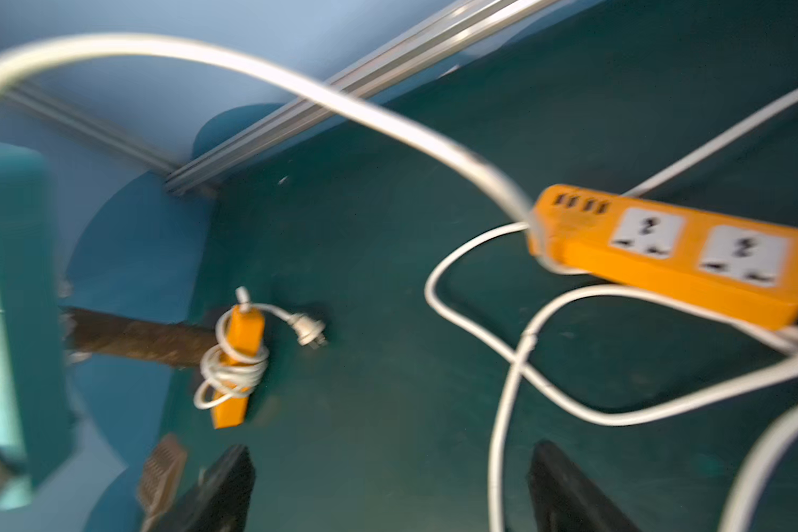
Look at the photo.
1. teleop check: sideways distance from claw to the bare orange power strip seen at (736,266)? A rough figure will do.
8 in right
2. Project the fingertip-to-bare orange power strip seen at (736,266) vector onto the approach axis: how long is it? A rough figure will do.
approx. 5 in
